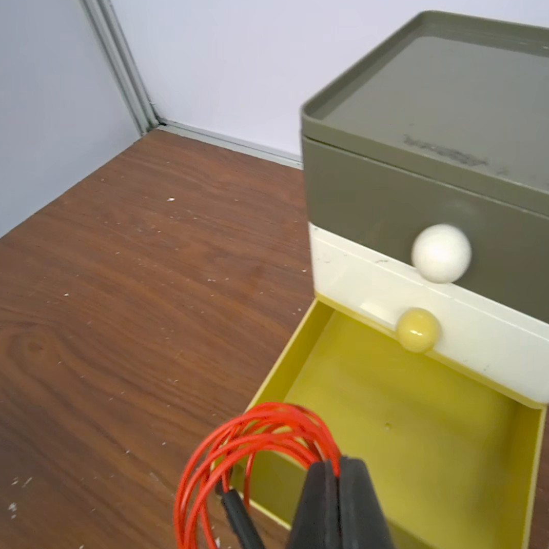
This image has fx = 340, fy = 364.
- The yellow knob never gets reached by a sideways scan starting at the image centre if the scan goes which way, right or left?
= left
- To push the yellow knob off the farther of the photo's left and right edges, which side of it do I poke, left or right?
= right
